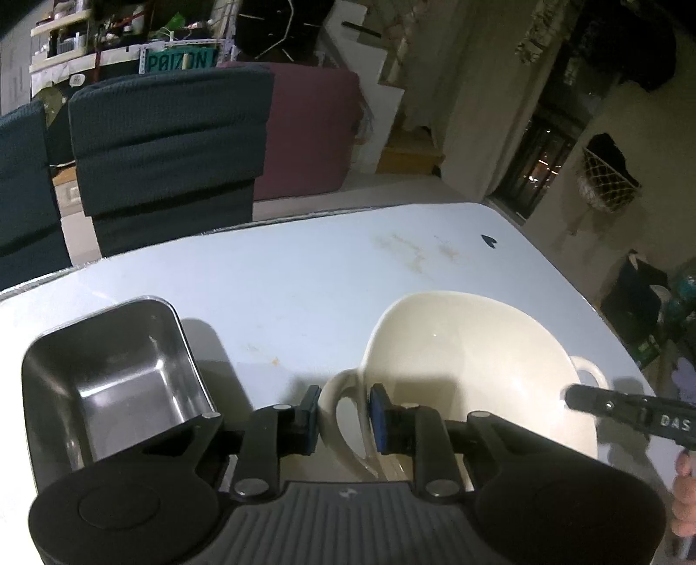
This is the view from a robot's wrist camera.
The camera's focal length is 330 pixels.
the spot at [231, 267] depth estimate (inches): 9.9
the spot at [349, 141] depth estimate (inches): 67.2
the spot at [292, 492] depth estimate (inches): 2.4
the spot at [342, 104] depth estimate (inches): 56.9
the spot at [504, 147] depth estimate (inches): 76.1
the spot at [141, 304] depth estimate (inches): 6.2
